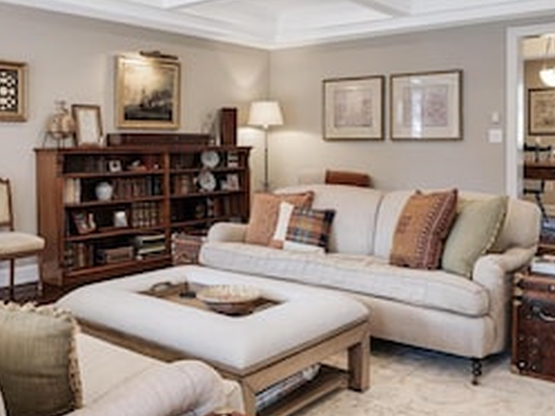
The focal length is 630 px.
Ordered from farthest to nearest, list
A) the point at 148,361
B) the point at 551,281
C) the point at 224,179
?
the point at 224,179 > the point at 551,281 > the point at 148,361

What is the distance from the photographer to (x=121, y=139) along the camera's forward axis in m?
5.86

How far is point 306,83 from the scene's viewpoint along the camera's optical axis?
7.32 m

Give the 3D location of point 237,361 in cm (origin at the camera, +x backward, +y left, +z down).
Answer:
(-242, 15, 57)

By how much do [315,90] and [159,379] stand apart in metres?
5.91

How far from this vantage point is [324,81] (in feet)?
23.5

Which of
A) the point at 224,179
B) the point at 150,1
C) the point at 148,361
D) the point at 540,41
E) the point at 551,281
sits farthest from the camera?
the point at 540,41

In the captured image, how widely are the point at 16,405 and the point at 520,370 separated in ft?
8.53

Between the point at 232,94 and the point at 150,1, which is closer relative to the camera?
the point at 150,1

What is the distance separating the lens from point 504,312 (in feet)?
11.0

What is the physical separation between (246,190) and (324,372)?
4.07 m

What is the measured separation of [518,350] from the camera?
3282mm

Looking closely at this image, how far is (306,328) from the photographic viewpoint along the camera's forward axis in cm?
270

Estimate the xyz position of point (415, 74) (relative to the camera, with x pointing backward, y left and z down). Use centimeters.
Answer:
(-641, -142, -140)

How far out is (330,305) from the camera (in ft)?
9.58

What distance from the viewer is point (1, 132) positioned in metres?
5.18

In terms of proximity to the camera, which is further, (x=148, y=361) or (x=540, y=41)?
(x=540, y=41)

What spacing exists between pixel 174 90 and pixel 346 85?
6.25ft

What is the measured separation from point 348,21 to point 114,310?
15.3 feet

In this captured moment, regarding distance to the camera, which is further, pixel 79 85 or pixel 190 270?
pixel 79 85

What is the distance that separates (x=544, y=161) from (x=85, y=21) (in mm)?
6411

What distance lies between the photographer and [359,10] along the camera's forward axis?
6349mm

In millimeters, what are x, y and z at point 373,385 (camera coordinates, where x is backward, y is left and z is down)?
(-3154, -464, 853)
